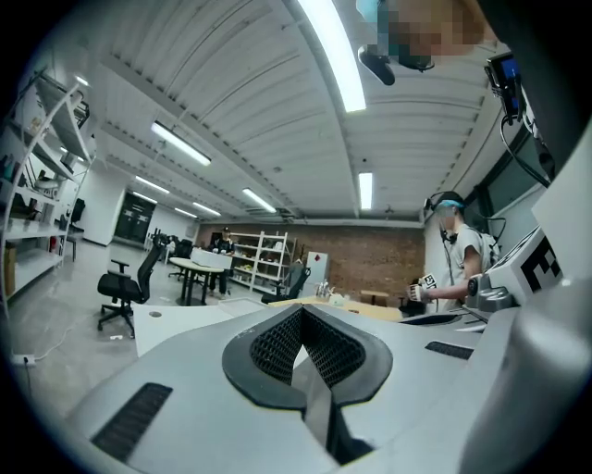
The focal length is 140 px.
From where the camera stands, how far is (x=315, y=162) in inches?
91.23

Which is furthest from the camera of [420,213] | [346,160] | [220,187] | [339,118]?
[220,187]

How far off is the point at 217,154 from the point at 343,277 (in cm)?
413.8

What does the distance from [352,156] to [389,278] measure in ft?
10.162

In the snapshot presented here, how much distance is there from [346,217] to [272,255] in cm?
274.9

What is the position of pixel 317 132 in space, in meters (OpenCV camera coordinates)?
(0.250, -1.443, 1.694)

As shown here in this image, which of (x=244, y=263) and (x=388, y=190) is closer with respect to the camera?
(x=388, y=190)

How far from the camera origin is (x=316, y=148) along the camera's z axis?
6.541ft

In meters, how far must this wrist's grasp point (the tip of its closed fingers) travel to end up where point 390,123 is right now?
2.149

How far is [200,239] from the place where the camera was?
6092mm

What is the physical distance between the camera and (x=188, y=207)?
5.330 metres

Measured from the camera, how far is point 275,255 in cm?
467.3

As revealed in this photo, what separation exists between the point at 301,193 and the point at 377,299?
134.18 inches

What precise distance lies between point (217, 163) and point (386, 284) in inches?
199.62

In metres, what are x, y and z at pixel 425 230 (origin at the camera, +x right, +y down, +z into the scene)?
(3.407, -0.131, 3.065)

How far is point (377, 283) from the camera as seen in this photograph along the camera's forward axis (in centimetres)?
334.9

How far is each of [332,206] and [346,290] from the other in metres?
2.401

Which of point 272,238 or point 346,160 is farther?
point 272,238

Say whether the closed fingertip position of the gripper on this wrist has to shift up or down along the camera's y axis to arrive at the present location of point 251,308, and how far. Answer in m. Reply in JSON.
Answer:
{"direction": "down", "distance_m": 0.403}

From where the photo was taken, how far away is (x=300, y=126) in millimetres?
1633

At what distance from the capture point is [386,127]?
1.335 m

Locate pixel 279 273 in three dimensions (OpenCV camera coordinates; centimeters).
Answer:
(-58.1, 110.0, 396.6)

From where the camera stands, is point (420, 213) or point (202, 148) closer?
point (202, 148)

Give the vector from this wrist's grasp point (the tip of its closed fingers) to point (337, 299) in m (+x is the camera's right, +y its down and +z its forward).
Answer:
(0.375, 0.602, 1.231)

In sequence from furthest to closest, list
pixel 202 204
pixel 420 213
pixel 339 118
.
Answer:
pixel 202 204 > pixel 420 213 > pixel 339 118

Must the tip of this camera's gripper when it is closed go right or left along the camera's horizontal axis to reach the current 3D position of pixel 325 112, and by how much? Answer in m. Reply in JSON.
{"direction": "right", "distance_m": 0.300}

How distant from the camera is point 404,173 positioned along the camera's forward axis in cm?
200.2
